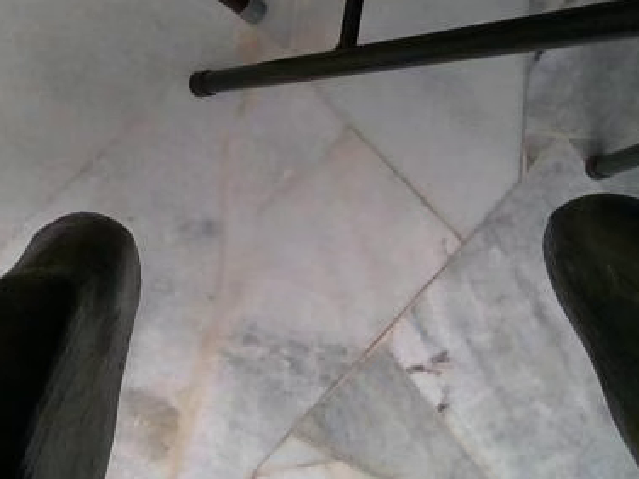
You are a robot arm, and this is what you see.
proximity winner the point at (33,347) vs the point at (288,51): The point at (33,347).
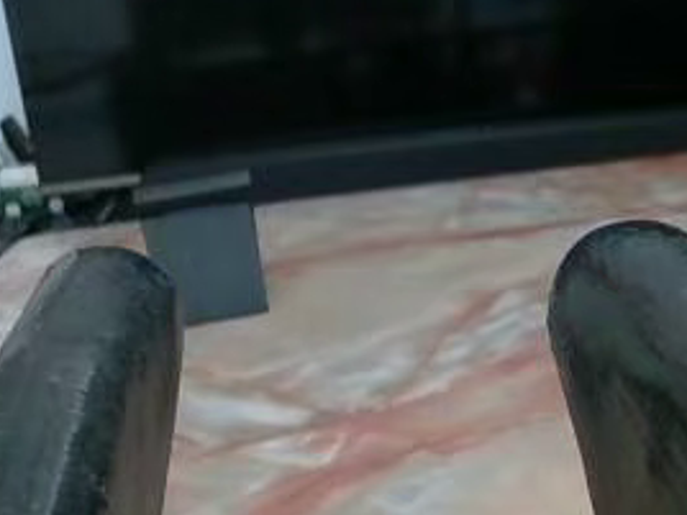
proximity winner the point at (378,390) vs the point at (372,221): The point at (378,390).
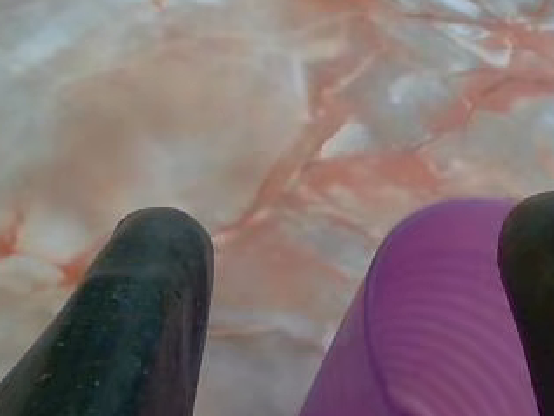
proximity winner the point at (39,348) vs the point at (162,91): The point at (39,348).
